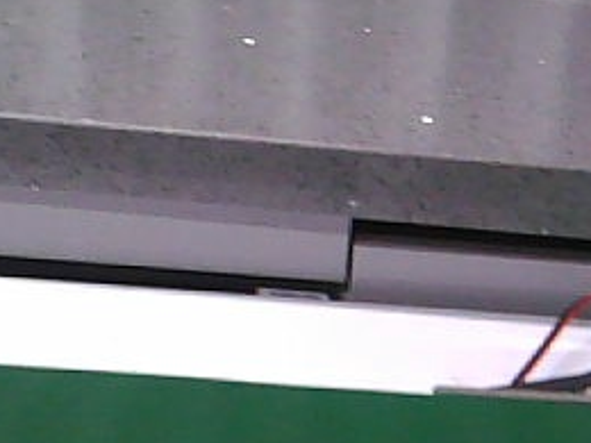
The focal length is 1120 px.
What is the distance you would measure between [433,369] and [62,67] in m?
0.266

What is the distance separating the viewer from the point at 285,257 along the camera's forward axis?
0.604 metres

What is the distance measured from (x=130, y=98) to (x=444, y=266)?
0.187 m

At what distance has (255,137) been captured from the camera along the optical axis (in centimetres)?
55.7

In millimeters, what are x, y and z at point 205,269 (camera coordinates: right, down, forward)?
(-48, 26, 613)

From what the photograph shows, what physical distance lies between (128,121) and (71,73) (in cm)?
7.8

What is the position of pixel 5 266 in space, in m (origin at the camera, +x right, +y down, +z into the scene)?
(-0.154, 0.025, 0.620)

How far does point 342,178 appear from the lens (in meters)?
0.557

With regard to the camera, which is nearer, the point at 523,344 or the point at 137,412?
the point at 137,412

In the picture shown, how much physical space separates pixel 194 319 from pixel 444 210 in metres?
0.140

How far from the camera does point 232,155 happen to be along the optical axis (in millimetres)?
558

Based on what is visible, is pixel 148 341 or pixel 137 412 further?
pixel 148 341

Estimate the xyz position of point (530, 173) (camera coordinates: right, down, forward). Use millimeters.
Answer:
(116, -24, 545)

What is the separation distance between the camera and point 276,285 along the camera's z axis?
0.615 metres

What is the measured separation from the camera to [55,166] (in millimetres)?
570

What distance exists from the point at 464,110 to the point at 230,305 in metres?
0.167

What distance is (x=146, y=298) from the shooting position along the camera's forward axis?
59.8 cm

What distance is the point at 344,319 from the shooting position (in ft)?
1.923

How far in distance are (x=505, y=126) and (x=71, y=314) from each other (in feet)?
0.807

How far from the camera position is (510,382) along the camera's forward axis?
0.542m
